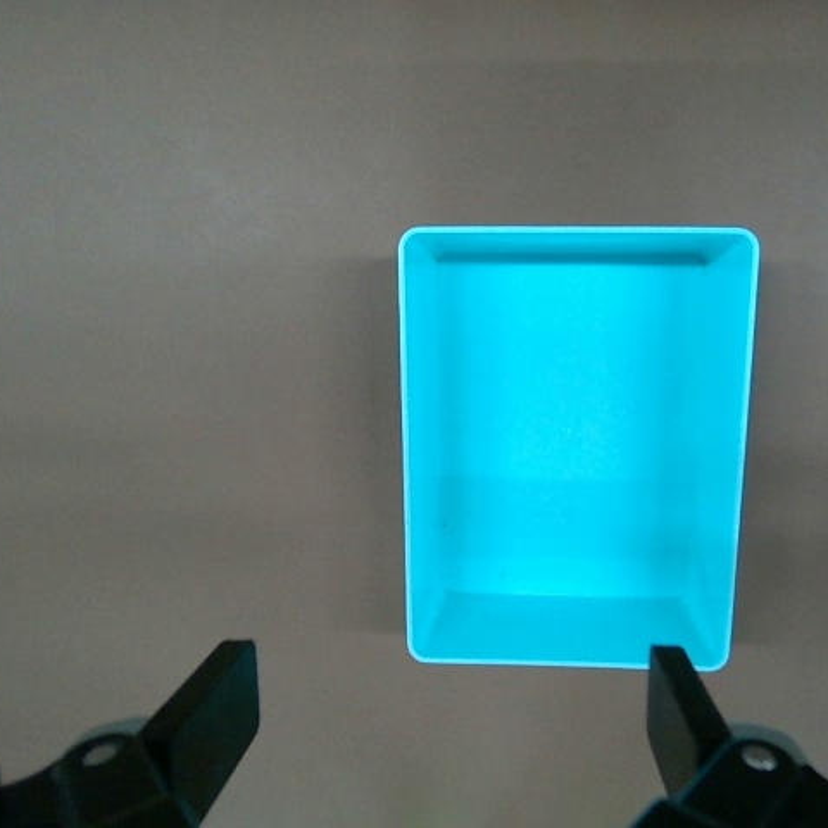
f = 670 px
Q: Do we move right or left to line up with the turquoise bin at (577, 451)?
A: right
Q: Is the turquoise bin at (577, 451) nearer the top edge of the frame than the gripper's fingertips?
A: yes
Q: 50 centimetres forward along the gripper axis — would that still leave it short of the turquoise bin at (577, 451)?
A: no
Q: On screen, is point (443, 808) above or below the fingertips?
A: below
